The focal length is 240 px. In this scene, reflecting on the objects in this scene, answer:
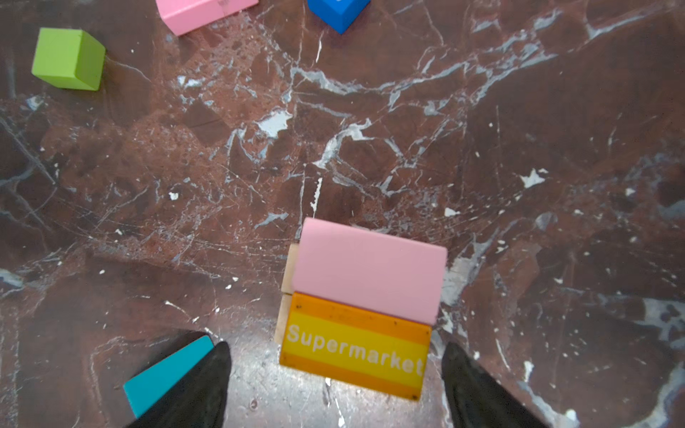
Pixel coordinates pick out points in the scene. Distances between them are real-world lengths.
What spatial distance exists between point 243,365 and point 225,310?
0.03m

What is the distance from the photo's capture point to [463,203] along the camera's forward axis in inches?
5.59

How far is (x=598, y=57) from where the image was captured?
0.468ft

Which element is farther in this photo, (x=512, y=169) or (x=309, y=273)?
(x=512, y=169)

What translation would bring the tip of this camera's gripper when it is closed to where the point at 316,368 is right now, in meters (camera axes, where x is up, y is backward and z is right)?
(-0.008, -0.004, -0.006)

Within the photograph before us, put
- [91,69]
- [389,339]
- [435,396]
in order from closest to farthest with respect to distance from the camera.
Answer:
[389,339] < [435,396] < [91,69]

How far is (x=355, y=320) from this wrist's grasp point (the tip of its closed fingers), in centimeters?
1.5

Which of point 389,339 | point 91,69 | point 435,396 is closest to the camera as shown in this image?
point 389,339

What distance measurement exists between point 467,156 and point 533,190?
1.61 inches

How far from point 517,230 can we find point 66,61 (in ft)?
0.96

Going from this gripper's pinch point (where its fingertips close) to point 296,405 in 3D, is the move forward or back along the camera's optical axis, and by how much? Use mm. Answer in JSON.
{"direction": "forward", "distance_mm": 46}

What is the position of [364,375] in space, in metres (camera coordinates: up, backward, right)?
(-0.060, -0.097, 0.012)

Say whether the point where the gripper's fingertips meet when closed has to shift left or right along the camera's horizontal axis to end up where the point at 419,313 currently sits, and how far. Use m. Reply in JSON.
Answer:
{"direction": "right", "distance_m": 0.035}

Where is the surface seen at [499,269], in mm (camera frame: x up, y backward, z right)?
(-29, -138, 94)

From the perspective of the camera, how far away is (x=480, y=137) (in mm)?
144

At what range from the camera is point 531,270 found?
13.6 cm

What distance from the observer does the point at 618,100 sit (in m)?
0.14

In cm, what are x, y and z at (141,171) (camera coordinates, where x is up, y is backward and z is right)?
(2.7, -15.9, -12.7)

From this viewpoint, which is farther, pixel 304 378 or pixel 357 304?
pixel 304 378

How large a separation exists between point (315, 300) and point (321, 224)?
0.097 feet

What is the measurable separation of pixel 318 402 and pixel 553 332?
0.14 metres

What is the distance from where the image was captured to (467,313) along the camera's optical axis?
0.14 m

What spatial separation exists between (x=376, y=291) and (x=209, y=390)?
0.07 metres

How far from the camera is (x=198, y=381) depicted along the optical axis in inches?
2.88

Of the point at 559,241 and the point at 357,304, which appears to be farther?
the point at 559,241

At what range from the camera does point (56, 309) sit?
15.6 cm

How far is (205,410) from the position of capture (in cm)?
7.7
